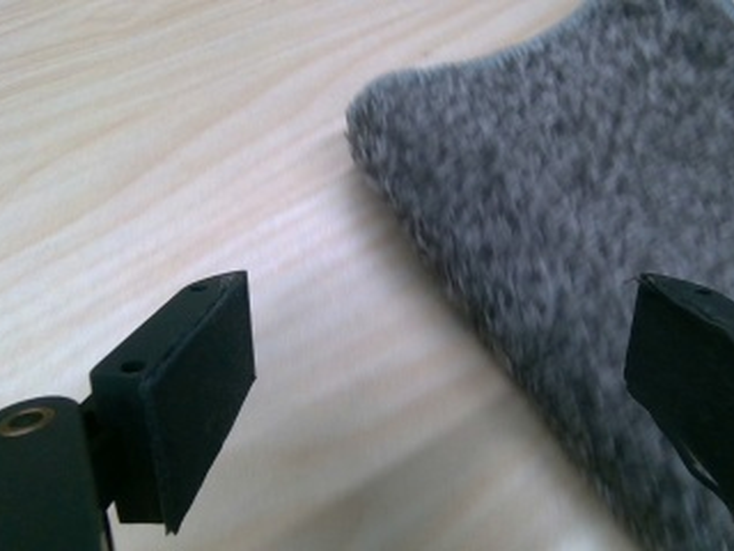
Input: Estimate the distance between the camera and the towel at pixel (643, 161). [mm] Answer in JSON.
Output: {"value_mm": 156}
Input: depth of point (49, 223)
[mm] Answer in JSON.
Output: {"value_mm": 151}
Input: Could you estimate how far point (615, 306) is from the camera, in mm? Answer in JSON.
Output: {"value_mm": 127}
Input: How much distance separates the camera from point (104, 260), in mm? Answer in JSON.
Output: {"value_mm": 146}
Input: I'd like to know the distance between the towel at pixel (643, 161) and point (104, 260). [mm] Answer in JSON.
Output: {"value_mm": 168}
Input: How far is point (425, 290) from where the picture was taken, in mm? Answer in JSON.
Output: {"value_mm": 145}
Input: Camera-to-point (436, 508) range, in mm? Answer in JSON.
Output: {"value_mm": 121}
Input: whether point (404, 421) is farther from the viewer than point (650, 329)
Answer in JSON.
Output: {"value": true}
